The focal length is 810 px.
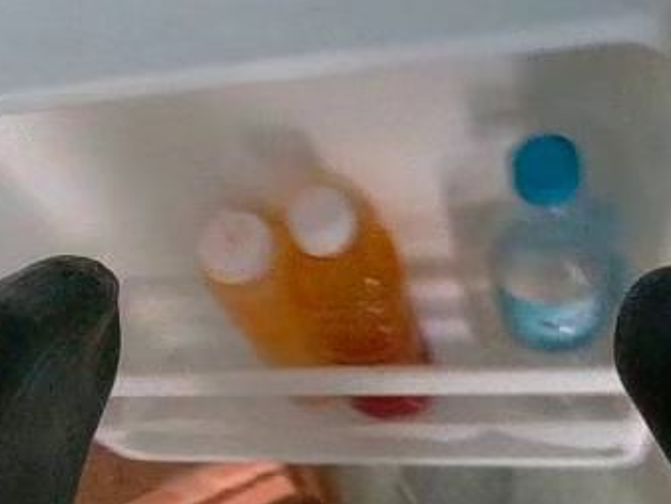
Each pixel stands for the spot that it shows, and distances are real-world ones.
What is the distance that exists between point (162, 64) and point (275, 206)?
7.05 inches

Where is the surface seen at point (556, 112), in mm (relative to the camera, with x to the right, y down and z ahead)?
(93, -59, 344)

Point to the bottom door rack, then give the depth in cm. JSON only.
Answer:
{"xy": [359, 423], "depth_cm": 48.0}

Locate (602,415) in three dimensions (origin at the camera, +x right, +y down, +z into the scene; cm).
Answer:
(14.3, 8.7, 43.7)

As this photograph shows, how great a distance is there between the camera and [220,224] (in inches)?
16.80

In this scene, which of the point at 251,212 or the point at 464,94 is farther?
the point at 251,212

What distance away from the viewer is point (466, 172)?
0.39 m

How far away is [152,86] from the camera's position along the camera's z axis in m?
0.25

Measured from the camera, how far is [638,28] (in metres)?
0.21

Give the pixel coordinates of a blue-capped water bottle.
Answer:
(546,263)

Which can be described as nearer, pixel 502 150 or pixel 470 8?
pixel 470 8

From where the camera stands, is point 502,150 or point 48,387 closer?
point 48,387

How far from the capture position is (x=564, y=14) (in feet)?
0.72

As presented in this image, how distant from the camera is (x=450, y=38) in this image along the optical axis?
22.6 centimetres

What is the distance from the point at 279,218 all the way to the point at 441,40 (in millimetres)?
211

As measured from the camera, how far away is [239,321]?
1.464ft

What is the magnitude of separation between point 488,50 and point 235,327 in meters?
0.28

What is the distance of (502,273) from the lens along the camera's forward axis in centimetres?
40.0
